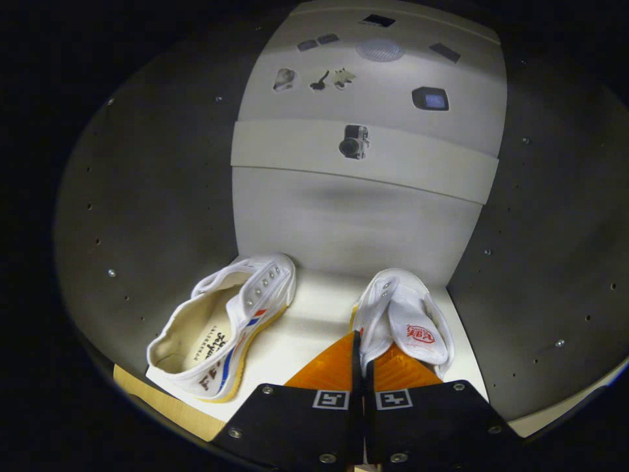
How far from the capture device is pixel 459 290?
239mm

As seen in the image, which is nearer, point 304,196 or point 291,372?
point 291,372

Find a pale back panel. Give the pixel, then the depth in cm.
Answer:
(361, 216), 27.6 cm

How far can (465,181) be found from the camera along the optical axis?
214 millimetres

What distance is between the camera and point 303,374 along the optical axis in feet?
0.28

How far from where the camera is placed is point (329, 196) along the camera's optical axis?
0.900 feet

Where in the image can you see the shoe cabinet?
(151, 216)

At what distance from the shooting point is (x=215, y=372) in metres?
0.12

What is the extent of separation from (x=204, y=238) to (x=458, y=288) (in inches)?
14.23

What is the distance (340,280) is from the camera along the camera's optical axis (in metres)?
0.32

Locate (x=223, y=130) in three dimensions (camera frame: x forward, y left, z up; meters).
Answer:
(0.240, 0.132, 0.161)

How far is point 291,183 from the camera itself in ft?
0.92

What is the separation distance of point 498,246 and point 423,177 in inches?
5.24

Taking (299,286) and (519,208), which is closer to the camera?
(519,208)

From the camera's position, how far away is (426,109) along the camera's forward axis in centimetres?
19.3

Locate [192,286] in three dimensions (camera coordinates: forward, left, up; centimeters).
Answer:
(24.8, 16.7, -7.2)

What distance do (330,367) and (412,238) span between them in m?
0.23

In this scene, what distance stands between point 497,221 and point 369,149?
7.23 inches
